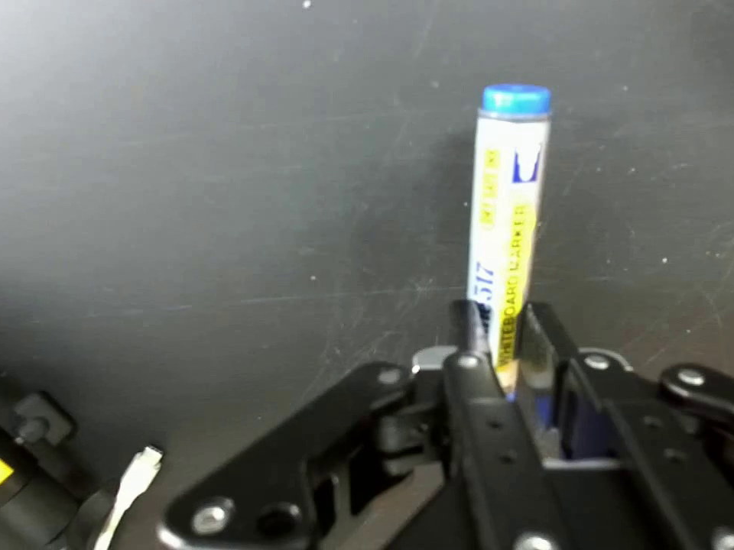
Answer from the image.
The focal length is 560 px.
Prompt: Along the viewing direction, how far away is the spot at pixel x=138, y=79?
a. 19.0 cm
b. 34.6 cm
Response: a

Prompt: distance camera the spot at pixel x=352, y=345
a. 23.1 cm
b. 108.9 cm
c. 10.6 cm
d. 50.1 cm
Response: a

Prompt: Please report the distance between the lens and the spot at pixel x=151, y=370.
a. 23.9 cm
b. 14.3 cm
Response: a

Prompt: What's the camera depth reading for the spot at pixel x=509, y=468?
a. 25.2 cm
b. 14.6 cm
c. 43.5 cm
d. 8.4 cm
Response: d

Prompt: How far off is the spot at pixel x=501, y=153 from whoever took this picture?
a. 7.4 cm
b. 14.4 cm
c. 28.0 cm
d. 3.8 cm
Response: b

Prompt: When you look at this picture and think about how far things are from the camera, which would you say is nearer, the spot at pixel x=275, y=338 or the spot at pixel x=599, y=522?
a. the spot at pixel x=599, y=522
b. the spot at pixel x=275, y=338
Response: a

